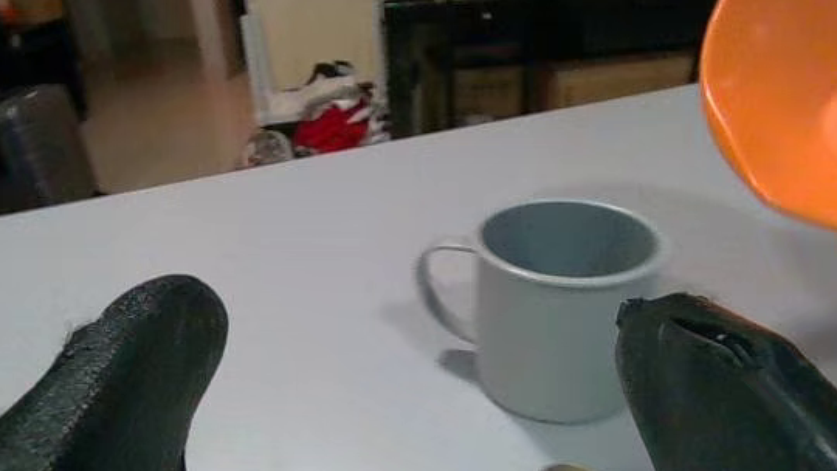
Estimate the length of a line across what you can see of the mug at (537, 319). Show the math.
Actual size ≈ 8.0 cm
Opposite edges: (473, 341), (654, 280)
Size in pixels = √((654 − 473)² + (341 − 280)²) = 191 px
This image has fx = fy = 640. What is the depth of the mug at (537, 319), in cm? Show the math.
Depth = focal length × actual size / size in pixels = 640 × 8.0 / 191 = 26.8 cm
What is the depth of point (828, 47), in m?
0.302
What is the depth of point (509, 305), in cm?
26.2
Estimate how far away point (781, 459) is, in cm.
6.4
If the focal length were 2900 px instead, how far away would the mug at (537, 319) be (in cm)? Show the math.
Depth = focal length × actual size / size in pixels = 2900 × 8.0 / 191 = 121.5 cm
